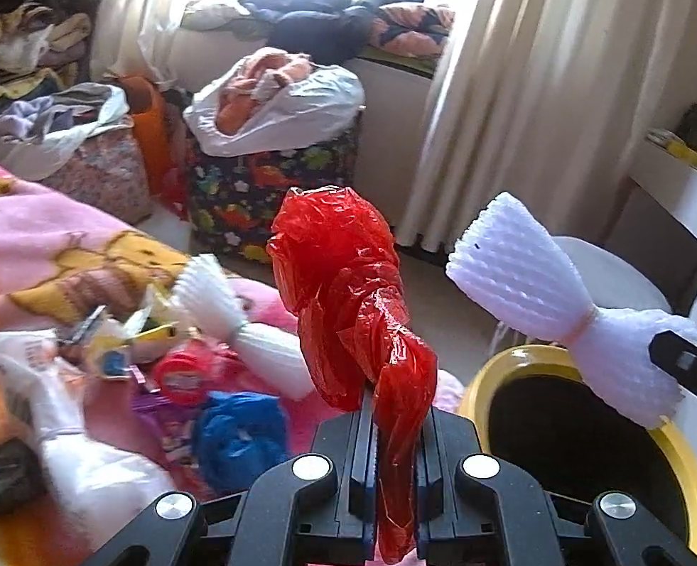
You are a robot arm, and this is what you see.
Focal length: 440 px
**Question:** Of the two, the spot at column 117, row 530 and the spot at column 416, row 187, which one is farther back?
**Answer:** The spot at column 416, row 187 is farther.

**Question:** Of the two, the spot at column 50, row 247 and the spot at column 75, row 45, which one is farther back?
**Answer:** The spot at column 75, row 45 is farther.

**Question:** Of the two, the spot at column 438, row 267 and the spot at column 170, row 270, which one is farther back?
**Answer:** The spot at column 438, row 267 is farther.

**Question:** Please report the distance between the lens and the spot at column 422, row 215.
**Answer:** 4.5 ft from the camera.

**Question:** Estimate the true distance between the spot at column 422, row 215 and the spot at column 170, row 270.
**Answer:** approx 3.5 ft

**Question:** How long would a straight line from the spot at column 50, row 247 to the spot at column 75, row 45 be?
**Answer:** Straight line: 4.9 ft.

